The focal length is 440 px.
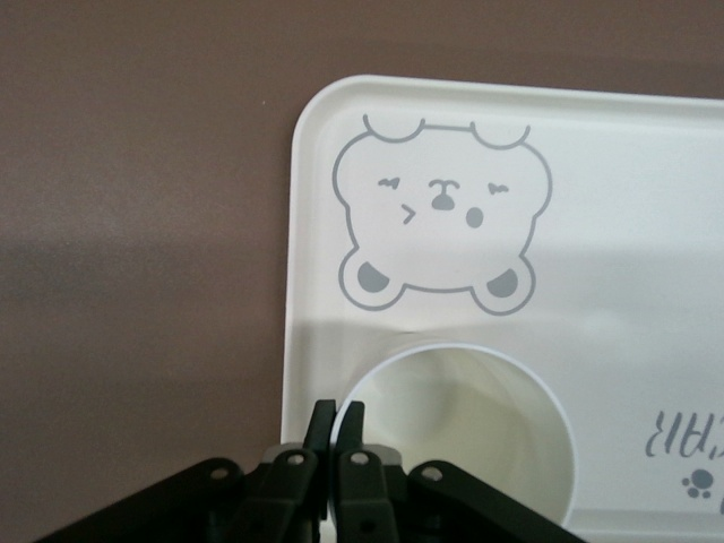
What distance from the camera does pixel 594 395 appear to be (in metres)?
0.215

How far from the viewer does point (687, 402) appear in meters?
0.218

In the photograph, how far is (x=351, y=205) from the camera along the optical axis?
204 millimetres

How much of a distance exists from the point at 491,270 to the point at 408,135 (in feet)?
0.245

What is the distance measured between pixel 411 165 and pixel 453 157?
0.020 meters

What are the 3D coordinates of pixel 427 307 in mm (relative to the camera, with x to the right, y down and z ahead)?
(29, 15, 209)

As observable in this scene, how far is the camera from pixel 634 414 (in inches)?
8.52

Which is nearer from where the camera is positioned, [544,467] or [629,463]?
[544,467]

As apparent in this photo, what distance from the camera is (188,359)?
8.17 inches

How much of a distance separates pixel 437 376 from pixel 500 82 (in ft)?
0.470

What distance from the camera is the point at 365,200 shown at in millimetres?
204

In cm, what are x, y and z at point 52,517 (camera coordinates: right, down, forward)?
(-15.0, 11.5, 20.8)

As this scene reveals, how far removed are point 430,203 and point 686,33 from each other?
0.488 feet

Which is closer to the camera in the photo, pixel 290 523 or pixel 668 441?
pixel 290 523

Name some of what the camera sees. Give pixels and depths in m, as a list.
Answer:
- tray (634, 204): 0.210 m

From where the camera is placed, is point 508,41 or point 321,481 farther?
point 508,41

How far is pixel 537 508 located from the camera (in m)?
0.167

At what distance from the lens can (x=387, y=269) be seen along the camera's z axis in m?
0.207
